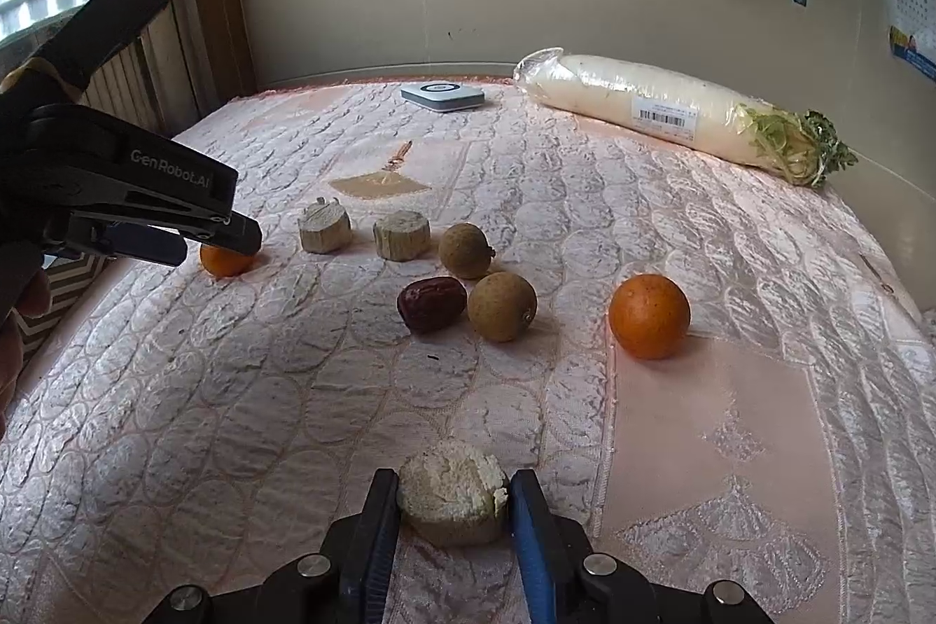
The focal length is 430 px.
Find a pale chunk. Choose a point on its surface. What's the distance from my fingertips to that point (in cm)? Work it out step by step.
Where the fingertips would meet: pixel (449, 493), depth ≈ 12.9 cm
Pale chunk: pixel (451, 500), depth ≈ 11.2 cm
Forward = object depth - fingertip depth = 11.2 - 12.9 = -1.7 cm
Right of the fingertips ≈ 0.0 cm
Down from the fingertips ≈ -0.3 cm
Total distance = √(forward² + right² + down²) = √((-1.7)² + 0.0² + (-0.3)²) = 1.7 cm
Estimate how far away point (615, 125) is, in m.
0.341
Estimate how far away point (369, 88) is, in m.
0.468
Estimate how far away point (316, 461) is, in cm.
14.0
